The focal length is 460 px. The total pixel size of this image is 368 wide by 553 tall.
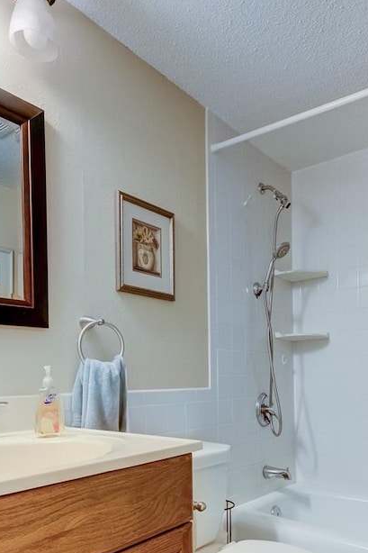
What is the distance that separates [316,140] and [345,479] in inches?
72.8

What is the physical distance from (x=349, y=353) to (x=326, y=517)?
2.90 feet

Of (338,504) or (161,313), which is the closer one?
(161,313)

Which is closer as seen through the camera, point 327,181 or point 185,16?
point 185,16

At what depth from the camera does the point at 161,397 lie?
1.75 metres

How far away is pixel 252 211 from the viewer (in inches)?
97.9

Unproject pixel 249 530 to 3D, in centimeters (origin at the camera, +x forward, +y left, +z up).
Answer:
(192, -29, -111)

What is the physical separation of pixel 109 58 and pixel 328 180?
1.53 meters

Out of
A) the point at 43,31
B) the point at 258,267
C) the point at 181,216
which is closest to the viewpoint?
the point at 43,31

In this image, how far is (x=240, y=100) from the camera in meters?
2.16

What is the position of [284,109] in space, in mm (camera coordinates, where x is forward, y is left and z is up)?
(2235, -479, 781)

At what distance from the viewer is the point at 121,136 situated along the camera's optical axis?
5.72 feet

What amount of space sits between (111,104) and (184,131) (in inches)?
17.4

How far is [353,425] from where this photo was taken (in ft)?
8.05

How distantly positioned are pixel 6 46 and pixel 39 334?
0.82 metres

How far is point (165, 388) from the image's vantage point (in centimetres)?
178

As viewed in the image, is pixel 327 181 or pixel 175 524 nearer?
pixel 175 524

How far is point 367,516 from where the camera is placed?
7.27 feet

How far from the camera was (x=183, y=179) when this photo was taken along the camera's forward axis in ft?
6.66

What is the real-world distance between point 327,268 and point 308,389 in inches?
28.4

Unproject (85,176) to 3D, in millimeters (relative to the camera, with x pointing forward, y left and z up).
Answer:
(1587, 324, 328)

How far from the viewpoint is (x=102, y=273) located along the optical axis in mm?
1591

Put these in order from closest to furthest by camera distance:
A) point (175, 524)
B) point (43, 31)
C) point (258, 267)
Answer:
point (175, 524), point (43, 31), point (258, 267)
